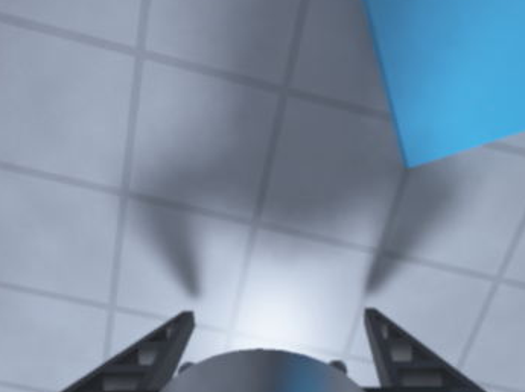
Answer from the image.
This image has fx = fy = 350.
Relative to the camera, pixel [30, 99] sits at a depth of 0.133 metres.
From the viewpoint of this photo, the tile located at [517, 19] is 0.103 metres away.
A straight line from the tile located at [517, 19] to pixel [25, 37] would be 0.158 metres long.
From pixel [30, 99] to pixel [268, 266] it is 0.103 metres.
